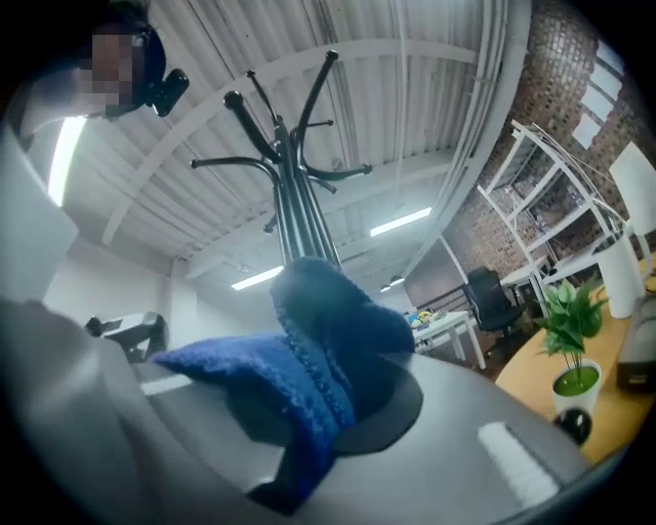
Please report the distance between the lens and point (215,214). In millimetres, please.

About 1956 mm.

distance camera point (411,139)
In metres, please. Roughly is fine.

I'd estimate 1.75 m.

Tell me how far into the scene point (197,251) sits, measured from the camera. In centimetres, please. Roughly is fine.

That's 244 cm.

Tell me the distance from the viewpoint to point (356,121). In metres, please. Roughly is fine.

Its depth is about 1.41 m.

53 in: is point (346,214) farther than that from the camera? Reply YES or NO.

YES

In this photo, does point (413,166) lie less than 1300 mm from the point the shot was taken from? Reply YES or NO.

NO

